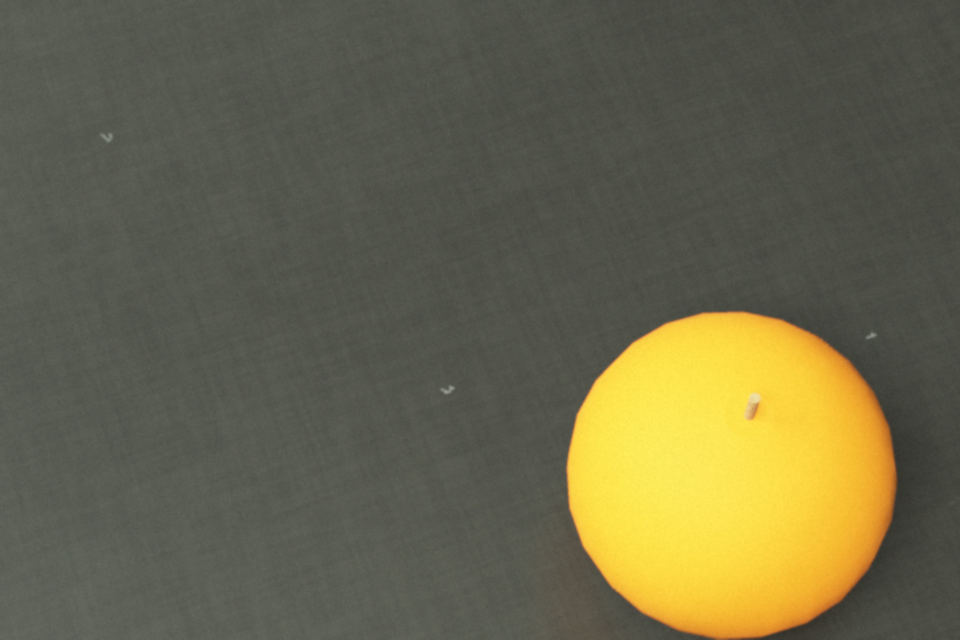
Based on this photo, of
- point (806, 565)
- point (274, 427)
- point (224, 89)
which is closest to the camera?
point (806, 565)

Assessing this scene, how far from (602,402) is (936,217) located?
0.140m

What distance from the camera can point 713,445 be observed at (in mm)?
494

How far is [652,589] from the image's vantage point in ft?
1.663

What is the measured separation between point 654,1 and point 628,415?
17.3 cm

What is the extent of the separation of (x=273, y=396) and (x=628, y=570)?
119mm

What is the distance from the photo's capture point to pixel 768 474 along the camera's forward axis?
492mm

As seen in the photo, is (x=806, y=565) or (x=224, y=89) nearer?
(x=806, y=565)

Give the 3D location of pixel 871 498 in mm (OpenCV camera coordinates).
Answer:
(91, 42, 503)

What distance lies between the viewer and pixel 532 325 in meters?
0.587

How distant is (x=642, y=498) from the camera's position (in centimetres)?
49.8

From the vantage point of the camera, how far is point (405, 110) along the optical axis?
61.5cm

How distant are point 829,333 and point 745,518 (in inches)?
4.33

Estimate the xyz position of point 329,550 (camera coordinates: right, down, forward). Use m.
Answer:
(-0.039, 0.060, 0.558)

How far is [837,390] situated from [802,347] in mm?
14

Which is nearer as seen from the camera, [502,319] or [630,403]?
[630,403]

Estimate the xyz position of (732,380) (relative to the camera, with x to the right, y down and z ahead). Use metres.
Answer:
(0.059, 0.014, 0.501)

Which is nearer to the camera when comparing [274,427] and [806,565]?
[806,565]

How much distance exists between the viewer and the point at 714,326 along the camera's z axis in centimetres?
51.5

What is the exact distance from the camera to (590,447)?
0.513 m

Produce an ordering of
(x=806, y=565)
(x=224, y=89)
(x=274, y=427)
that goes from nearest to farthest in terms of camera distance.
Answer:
(x=806, y=565) → (x=274, y=427) → (x=224, y=89)

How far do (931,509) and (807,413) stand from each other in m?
0.084

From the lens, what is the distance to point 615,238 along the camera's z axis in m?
0.599
